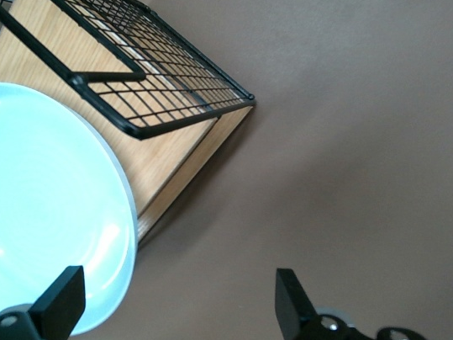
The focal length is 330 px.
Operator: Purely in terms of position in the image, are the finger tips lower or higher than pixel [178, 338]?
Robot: higher
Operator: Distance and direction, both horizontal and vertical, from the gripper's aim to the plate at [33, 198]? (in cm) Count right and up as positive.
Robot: -11, +2
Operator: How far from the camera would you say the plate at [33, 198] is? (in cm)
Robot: 24
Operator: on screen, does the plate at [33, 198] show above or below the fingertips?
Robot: above
